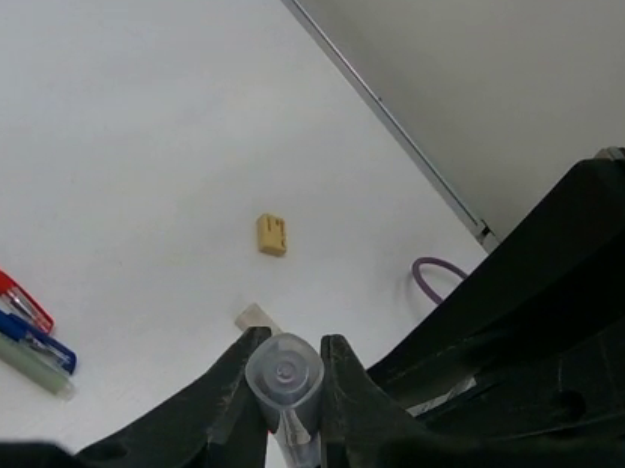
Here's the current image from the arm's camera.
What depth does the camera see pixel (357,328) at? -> 20.2 inches
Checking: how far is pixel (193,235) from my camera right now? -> 18.1 inches
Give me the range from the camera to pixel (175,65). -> 21.6 inches
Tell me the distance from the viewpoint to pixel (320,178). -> 23.1 inches
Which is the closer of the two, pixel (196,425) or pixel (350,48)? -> Pixel (196,425)
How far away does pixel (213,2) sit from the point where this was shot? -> 24.9 inches
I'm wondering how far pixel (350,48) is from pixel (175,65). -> 13.4 inches
